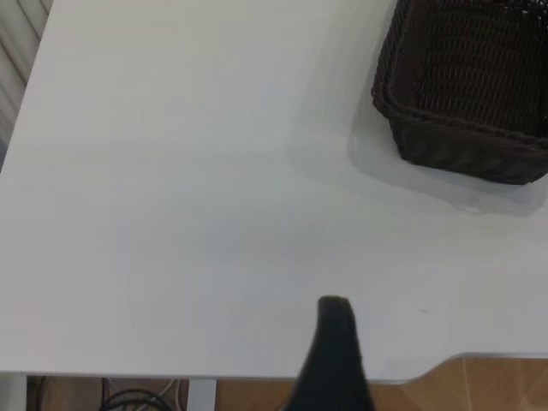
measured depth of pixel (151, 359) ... 46 centimeters
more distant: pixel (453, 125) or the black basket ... the black basket
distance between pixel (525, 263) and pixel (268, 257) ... 24 centimeters
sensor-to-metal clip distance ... not in frame
